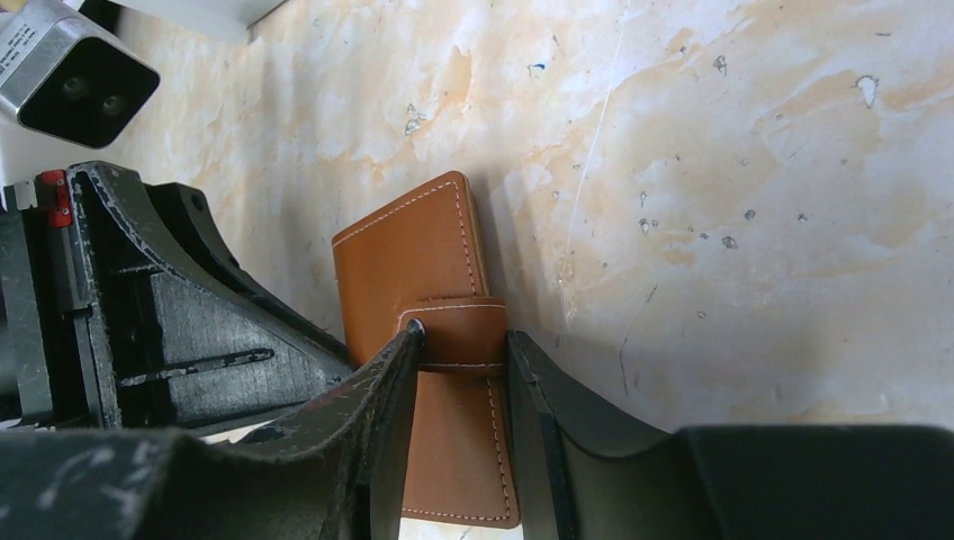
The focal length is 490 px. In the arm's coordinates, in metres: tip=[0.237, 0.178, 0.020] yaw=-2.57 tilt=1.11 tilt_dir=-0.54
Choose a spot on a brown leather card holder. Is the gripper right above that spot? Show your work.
Brown leather card holder: pixel (408, 261)
Going straight down, the gripper lands at: (464, 340)
Error right in the picture ≈ -0.023 m
Error up in the picture ≈ 0.025 m
Picture right, in the arm's axes = (cos(yaw), sin(yaw)) = (cos(-2.57), sin(-2.57)) = (-0.841, -0.541)
Picture up, in the arm's axes = (-sin(yaw), cos(yaw)) = (0.541, -0.841)
Move = error right × picture right + error up × picture up = -0.023 × (-0.841, -0.541) + 0.025 × (0.541, -0.841) = (0.033, -0.009) m
Target = tip + move = (0.237, 0.178) + (0.033, -0.009) = (0.270, 0.169) m
Length of the move = √(0.033² + (-0.009)²) = 0.034 m
Lined up (within 0.02 m)? 0.034 ≥ 0.02, so no
